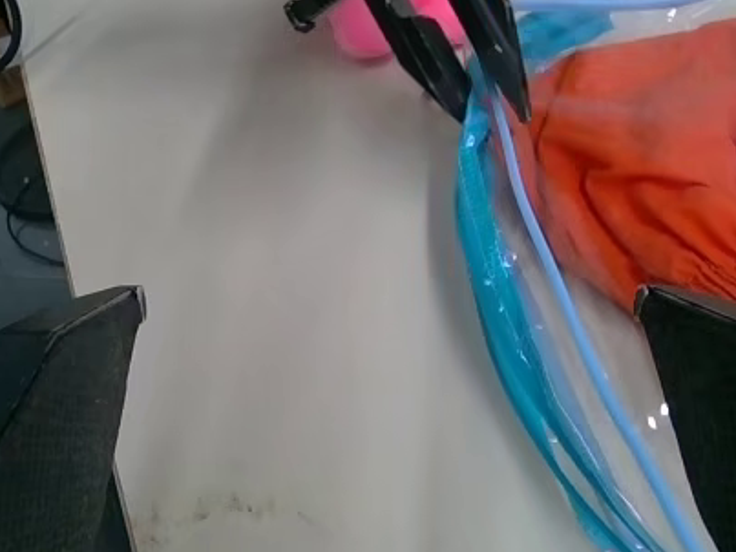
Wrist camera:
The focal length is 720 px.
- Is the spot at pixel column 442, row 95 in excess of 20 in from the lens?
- no
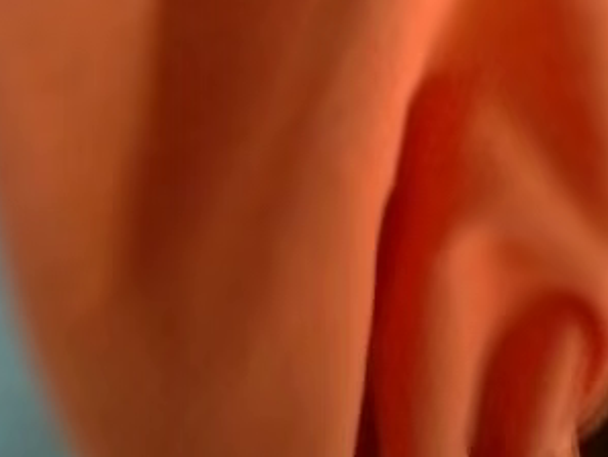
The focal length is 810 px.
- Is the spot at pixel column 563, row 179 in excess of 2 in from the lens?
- yes
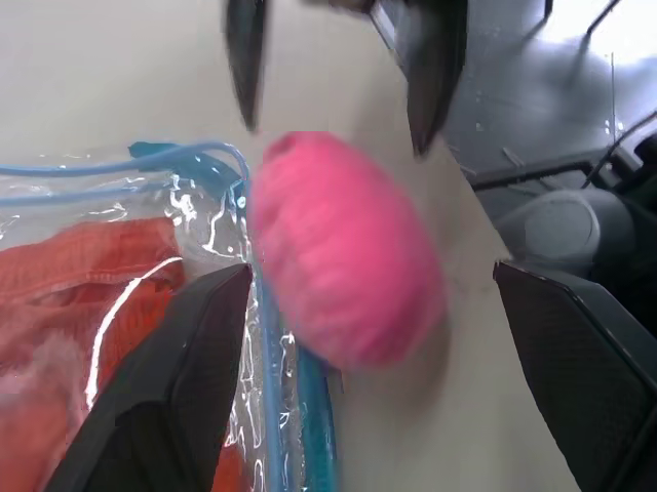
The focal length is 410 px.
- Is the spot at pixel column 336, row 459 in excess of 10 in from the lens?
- no
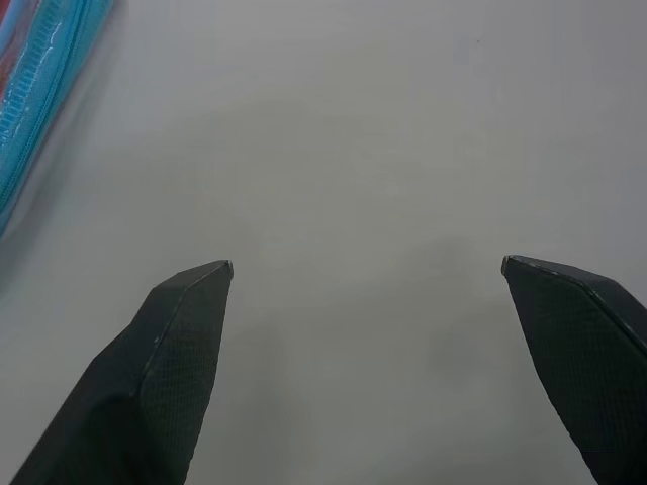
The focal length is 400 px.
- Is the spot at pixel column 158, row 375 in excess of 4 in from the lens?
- no
